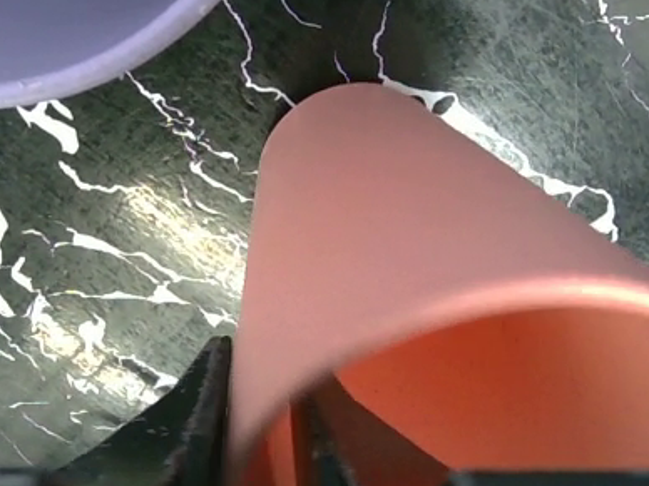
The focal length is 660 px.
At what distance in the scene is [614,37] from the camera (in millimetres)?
202

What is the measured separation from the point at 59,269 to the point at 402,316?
0.573 feet

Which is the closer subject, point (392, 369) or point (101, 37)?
point (101, 37)

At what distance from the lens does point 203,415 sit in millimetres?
102

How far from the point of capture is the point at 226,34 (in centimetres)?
19.6

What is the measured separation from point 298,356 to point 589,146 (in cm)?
15.5

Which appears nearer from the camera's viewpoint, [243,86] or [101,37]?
[101,37]

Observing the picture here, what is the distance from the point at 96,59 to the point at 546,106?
16.7 centimetres

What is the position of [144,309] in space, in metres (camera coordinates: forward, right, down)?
(0.238, -0.067, 0.025)

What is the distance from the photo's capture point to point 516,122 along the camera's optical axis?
212mm

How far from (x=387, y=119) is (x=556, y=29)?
64 mm

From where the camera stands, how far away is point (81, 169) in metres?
0.213

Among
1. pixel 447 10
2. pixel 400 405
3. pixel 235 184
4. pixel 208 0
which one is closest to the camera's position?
pixel 208 0

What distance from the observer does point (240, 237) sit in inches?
8.91

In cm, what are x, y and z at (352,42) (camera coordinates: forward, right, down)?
(19.8, 0.8, -5.9)

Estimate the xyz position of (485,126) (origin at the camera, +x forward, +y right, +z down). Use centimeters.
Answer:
(21.2, 5.0, -3.6)

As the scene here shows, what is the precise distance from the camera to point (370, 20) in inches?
7.72

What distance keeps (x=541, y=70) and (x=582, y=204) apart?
1.92 inches

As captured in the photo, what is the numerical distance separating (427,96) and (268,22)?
0.053 m

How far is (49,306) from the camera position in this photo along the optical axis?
236 mm

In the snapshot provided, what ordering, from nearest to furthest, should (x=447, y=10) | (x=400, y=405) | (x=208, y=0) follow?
1. (x=208, y=0)
2. (x=400, y=405)
3. (x=447, y=10)

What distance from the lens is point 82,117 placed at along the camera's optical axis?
20.5 centimetres

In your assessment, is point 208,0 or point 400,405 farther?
point 400,405
